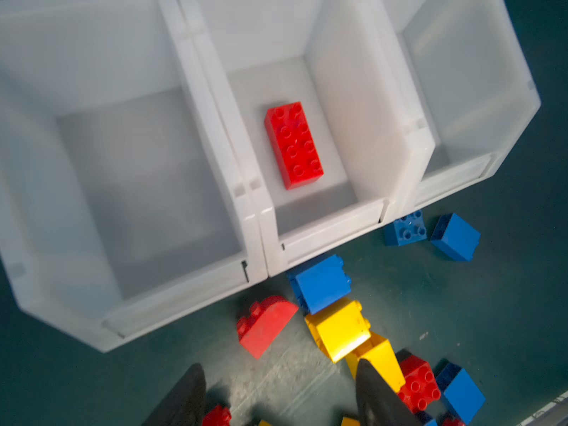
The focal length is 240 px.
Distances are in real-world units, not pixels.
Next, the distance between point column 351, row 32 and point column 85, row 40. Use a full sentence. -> The segment joining point column 351, row 32 and point column 85, row 40 has a length of 167 millimeters.
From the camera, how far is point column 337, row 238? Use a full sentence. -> The range from the camera to point column 337, row 238 is 190 millimeters.
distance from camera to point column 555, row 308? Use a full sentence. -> Point column 555, row 308 sits 275 millimeters from the camera.
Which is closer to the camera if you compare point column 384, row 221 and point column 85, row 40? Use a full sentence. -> Comparing point column 384, row 221 and point column 85, row 40, the smaller distance from the camera belongs to point column 85, row 40.
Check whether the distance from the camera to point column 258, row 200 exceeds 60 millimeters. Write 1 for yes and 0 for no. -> 1
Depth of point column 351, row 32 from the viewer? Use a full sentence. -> The depth of point column 351, row 32 is 174 millimeters.
